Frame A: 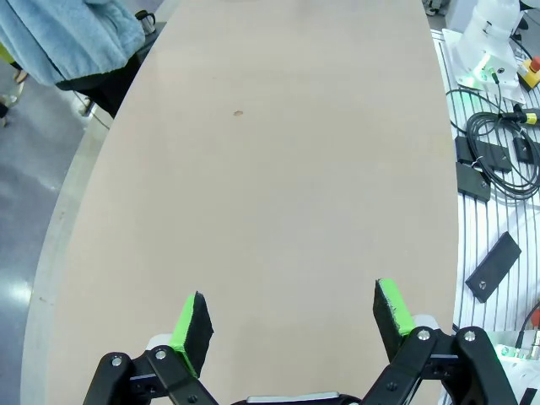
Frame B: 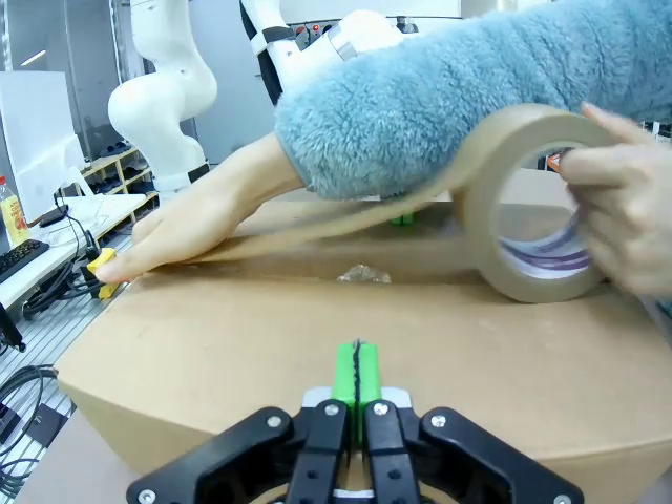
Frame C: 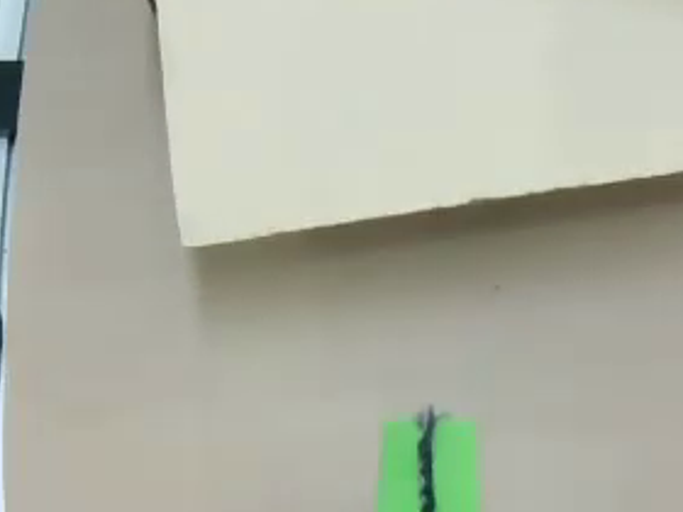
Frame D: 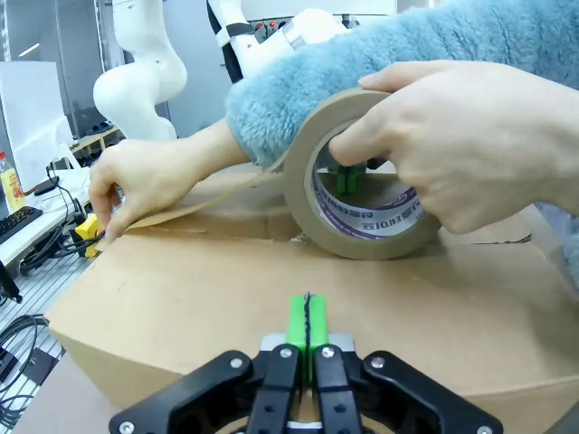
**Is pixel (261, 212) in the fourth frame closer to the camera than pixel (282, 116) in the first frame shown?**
Yep.

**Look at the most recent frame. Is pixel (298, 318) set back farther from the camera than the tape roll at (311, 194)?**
Nope.

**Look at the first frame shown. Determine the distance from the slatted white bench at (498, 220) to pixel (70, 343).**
Roughly 831 mm.

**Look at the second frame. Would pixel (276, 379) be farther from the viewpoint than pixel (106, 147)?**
Nope.

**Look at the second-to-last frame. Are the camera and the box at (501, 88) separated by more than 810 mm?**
Nope.

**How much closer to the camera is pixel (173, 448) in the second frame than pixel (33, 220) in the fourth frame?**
554 mm.

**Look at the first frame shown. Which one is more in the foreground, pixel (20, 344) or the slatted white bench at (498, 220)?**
The slatted white bench at (498, 220).

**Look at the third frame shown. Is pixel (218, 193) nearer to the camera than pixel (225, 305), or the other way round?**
Pixel (218, 193).

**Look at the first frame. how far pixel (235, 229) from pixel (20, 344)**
Roughly 1789 mm.

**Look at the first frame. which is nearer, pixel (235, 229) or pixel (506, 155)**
Pixel (235, 229).

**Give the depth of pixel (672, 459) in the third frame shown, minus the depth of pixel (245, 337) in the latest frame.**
204 mm.

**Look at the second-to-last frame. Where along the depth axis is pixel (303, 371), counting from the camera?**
Roughly 387 mm.

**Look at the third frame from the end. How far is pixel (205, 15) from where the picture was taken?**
Roughly 3033 mm.

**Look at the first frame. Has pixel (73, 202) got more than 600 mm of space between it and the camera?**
Yep.

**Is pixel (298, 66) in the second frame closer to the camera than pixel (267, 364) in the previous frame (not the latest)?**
Nope.

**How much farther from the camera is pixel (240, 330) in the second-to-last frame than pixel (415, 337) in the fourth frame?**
245 mm.

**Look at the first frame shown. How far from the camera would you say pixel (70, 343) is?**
Roughly 376 mm.

